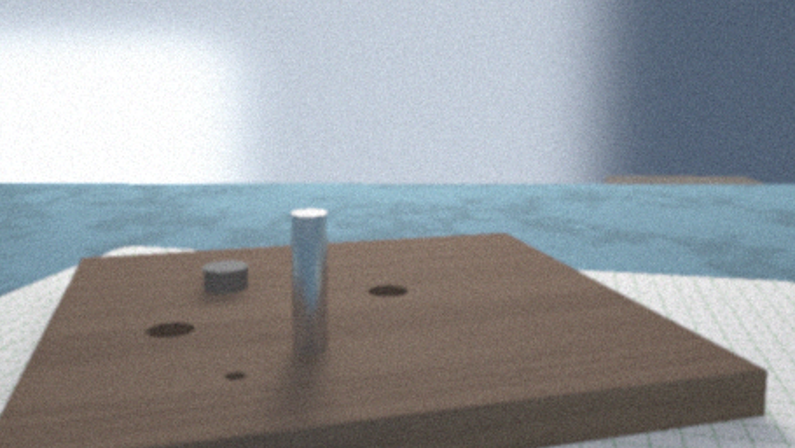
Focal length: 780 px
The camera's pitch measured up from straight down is 78 deg.
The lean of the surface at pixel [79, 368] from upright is 90 deg.
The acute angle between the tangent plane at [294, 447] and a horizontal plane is 90 deg.
